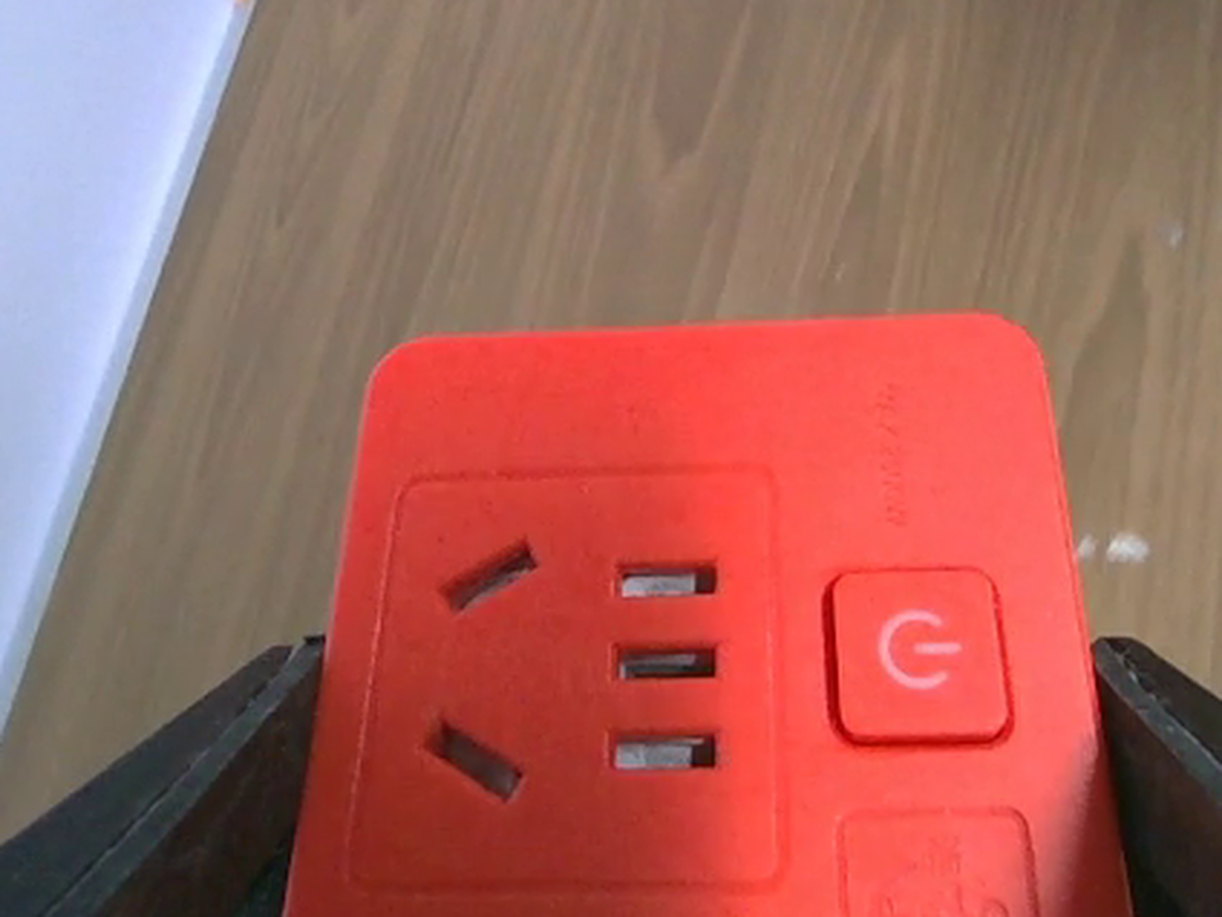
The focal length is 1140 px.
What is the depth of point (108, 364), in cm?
46.0
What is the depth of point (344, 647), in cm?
8.7
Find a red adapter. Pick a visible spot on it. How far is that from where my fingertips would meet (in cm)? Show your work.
Where the fingertips would meet: pixel (707, 714), depth ≈ 9.5 cm
Red adapter: pixel (707, 693), depth ≈ 8.3 cm
Forward = object depth - fingertip depth = 8.3 - 9.5 = -1.2 cm
Right of the fingertips ≈ 0.0 cm
Down from the fingertips ≈ -0.6 cm
Straight-line distance = √(forward² + right² + down²) = √((-1.2)² + 0.0² + (-0.6)²) = 1.3 cm
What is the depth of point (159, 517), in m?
0.421
